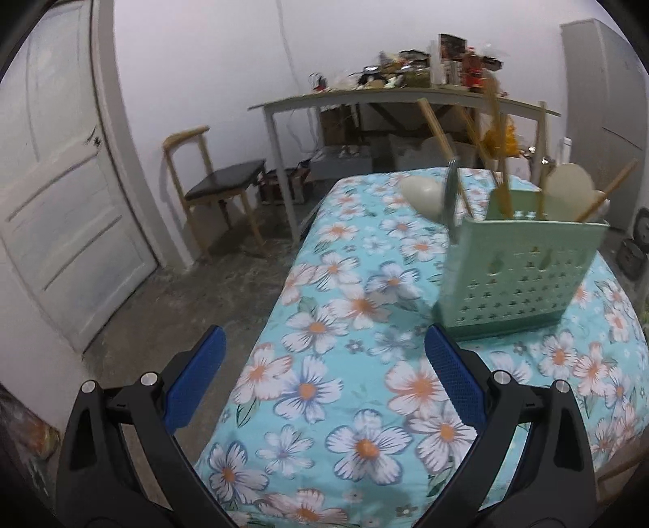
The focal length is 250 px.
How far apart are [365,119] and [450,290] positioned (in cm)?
196.8

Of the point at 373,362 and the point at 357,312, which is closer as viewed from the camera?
the point at 373,362

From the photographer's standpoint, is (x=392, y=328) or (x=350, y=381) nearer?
(x=350, y=381)

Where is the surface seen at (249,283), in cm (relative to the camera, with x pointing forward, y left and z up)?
(111.3, 35.3, -11.7)

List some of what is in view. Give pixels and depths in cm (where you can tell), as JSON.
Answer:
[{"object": "white panelled door", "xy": [61, 211]}, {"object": "dark seat", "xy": [221, 189], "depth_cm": 100.5}]

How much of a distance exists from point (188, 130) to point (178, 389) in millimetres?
1456

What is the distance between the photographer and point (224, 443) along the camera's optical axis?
170mm

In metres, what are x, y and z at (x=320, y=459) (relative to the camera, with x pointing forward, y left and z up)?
(0.154, 0.005, -0.163)

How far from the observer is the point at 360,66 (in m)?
1.62

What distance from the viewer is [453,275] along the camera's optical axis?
0.645 ft

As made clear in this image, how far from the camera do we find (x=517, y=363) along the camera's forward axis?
7.14 inches

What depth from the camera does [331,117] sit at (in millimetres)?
1478

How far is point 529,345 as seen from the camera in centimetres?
19.0

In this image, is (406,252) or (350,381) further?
(406,252)

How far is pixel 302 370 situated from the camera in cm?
22.5

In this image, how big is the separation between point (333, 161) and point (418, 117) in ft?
3.10

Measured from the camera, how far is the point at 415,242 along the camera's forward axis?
363mm

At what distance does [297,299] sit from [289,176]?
1.49 metres
